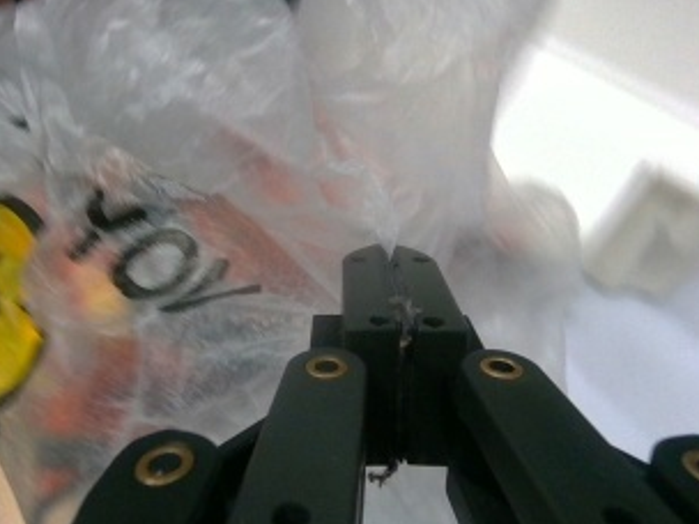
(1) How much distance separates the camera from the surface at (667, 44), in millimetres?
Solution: 332mm or so.
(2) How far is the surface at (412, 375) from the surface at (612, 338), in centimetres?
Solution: It comes to 18.6cm.
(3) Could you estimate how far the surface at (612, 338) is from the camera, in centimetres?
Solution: 22.8cm, roughly.
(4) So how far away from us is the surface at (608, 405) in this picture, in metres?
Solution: 0.209m from the camera.
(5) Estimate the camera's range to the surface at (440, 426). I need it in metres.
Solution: The depth is 0.079m.
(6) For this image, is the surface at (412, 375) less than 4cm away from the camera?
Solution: No
